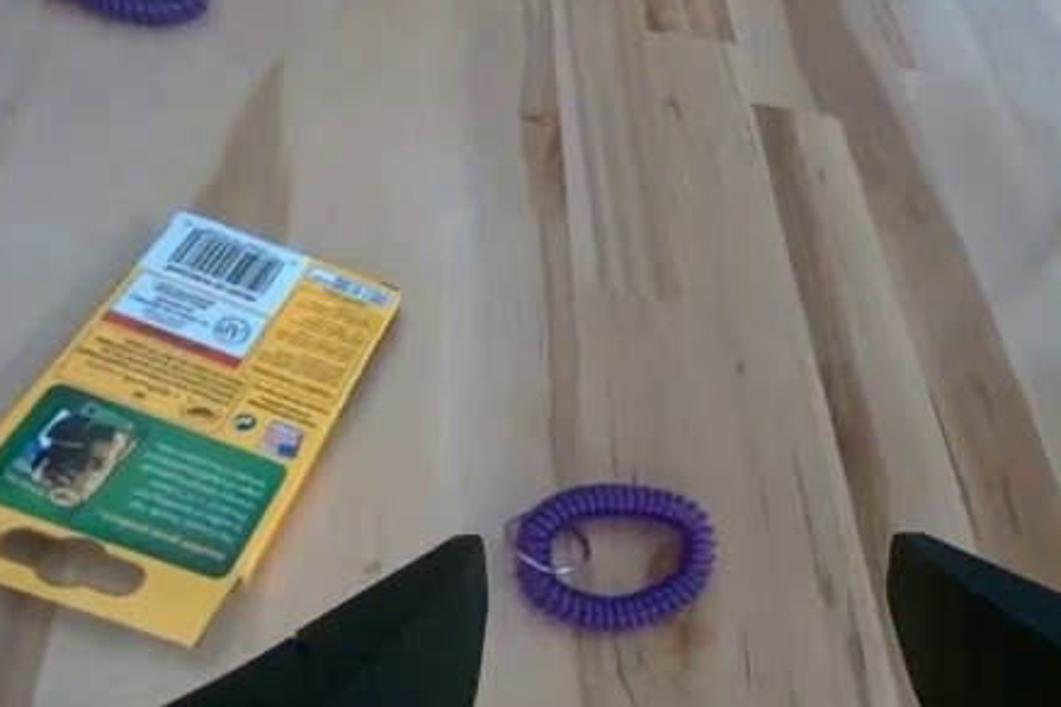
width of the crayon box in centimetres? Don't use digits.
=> Seven centimetres
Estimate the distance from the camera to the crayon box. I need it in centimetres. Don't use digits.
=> Twenty centimetres
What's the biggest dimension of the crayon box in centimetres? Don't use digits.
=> Eleven centimetres
